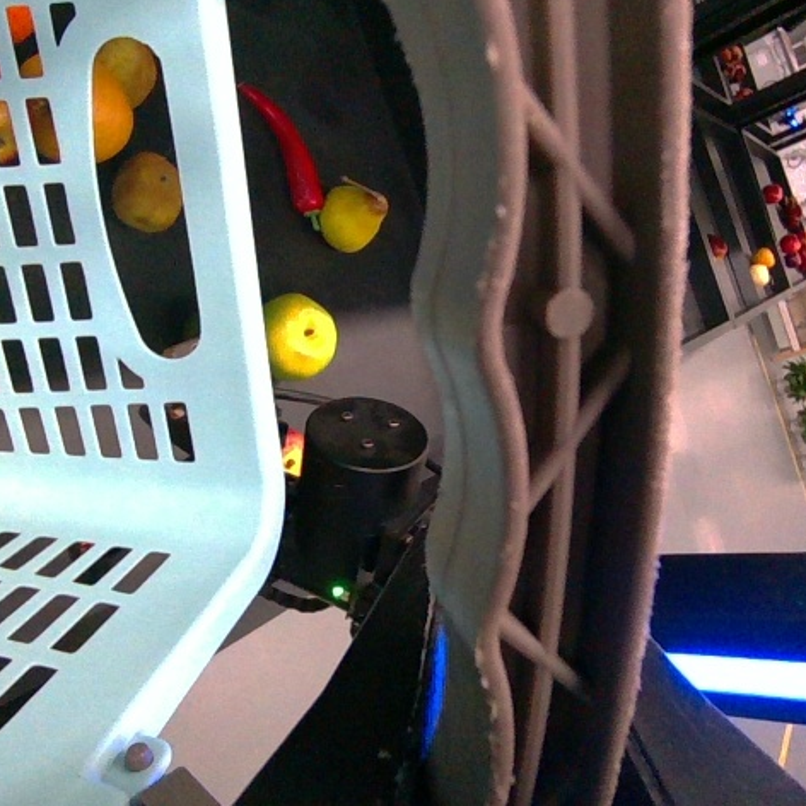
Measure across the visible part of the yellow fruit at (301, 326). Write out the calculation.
Real size ≈ 7.8 cm
Edges: (297, 294), (308, 378)
Apparent size = √((308 - 297)² + (378 - 294)²) = 85 px
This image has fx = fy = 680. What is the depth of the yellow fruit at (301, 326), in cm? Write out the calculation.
Depth = focal length · real size / apparent size = 680 · 7.8 / 85 = 62.4 cm
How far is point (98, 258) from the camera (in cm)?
24.6
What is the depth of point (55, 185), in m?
0.24
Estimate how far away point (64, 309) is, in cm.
25.4
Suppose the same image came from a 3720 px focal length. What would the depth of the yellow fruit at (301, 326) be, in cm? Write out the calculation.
Depth = focal length · real size / apparent size = 3720 · 7.8 / 85 = 341.4 cm
